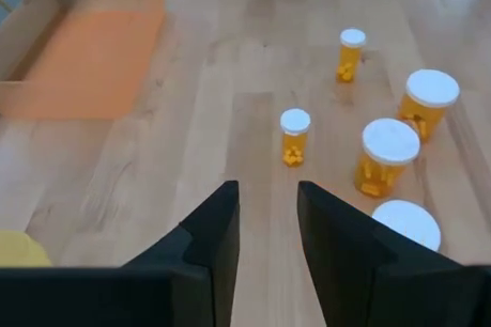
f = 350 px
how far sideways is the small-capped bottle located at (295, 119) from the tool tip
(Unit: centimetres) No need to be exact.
4 cm right.
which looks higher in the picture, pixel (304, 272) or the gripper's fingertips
The gripper's fingertips are higher in the picture.
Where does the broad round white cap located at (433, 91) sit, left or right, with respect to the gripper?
right
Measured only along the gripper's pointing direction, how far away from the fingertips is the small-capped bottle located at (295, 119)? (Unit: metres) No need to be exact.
Around 0.20 m forward.
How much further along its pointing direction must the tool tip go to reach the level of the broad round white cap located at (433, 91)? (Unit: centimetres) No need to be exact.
Roughly 21 cm ahead of the tips.
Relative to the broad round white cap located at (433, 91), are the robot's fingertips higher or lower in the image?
In the image, the robot's fingertips appear lower than the broad round white cap located at (433, 91).
